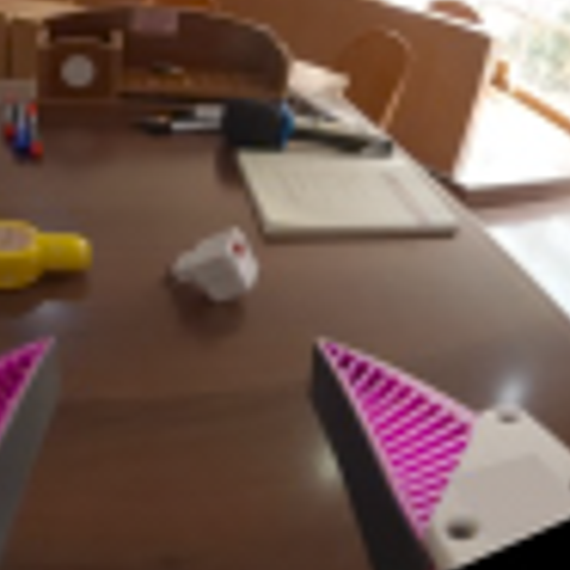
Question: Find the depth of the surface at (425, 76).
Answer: roughly 2629 mm

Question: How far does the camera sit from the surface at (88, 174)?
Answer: roughly 601 mm

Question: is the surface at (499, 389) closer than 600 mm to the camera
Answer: yes

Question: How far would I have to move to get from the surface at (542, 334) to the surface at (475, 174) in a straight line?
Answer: roughly 2695 mm

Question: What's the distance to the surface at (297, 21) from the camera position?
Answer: roughly 2698 mm

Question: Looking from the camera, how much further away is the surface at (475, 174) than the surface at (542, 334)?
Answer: roughly 2468 mm

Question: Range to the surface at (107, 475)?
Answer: roughly 324 mm

